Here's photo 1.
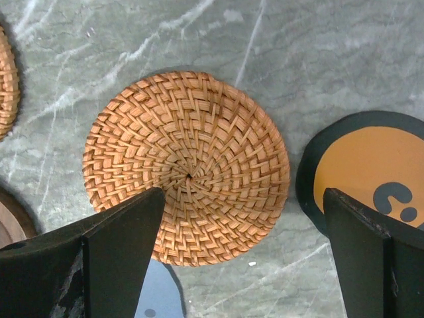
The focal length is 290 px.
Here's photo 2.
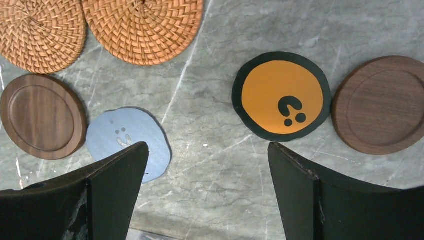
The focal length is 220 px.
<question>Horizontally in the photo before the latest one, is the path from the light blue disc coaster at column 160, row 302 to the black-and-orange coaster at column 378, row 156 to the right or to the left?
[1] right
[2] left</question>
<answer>1</answer>
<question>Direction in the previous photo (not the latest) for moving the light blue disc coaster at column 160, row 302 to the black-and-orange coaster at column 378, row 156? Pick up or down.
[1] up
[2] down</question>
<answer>1</answer>
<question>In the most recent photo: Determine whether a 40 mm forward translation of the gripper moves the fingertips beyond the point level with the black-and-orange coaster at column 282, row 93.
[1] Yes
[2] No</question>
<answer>2</answer>
